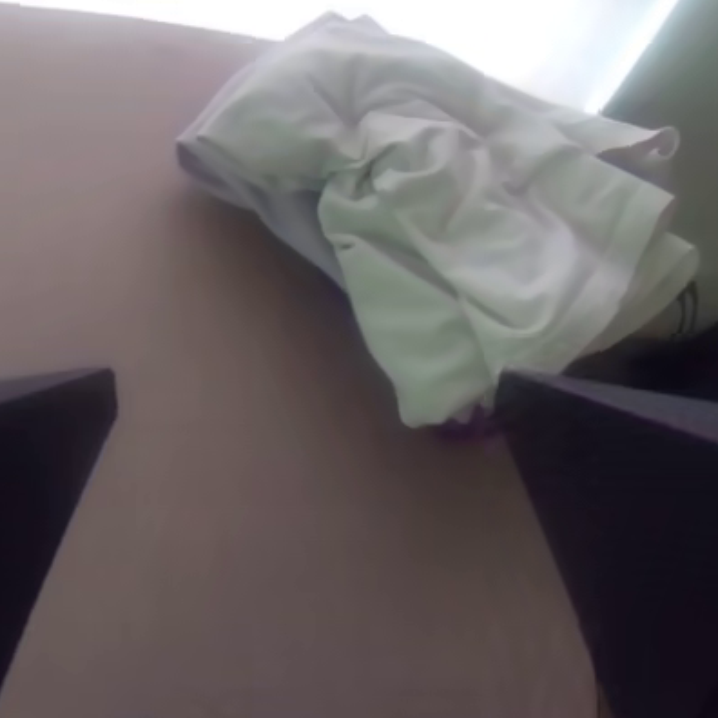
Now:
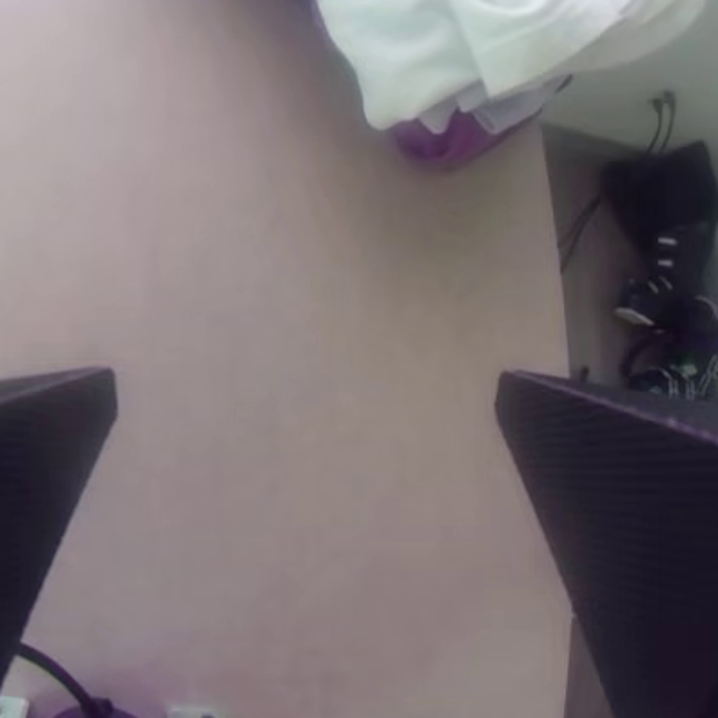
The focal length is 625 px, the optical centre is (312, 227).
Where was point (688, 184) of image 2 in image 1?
[717, 362]
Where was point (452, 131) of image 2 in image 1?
[477, 419]
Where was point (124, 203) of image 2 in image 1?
[193, 493]
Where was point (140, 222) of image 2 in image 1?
[208, 509]
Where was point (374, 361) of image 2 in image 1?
[414, 615]
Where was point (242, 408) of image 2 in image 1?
[300, 660]
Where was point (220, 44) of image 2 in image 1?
[269, 344]
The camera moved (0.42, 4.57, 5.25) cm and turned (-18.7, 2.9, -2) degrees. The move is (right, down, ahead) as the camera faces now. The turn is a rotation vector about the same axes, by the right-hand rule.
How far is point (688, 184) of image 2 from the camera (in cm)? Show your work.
Same point in image 1: (717, 362)
Lens distortion: too large to triangulate
Depth ≈ 147.5 cm
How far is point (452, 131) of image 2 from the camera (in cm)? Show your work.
Same point in image 1: (477, 419)
Lens distortion: too large to triangulate
Depth ≈ 31.4 cm
